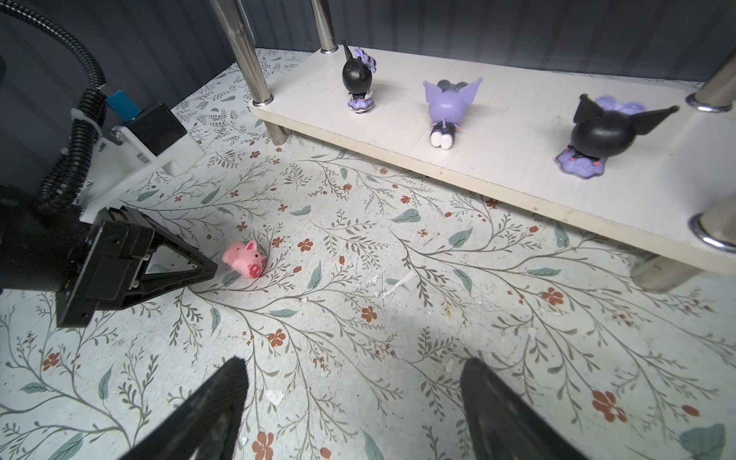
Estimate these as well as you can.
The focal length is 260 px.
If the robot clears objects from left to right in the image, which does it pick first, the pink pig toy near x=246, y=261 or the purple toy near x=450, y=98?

the pink pig toy

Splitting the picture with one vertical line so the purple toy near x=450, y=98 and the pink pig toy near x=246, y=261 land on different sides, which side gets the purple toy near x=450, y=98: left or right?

right

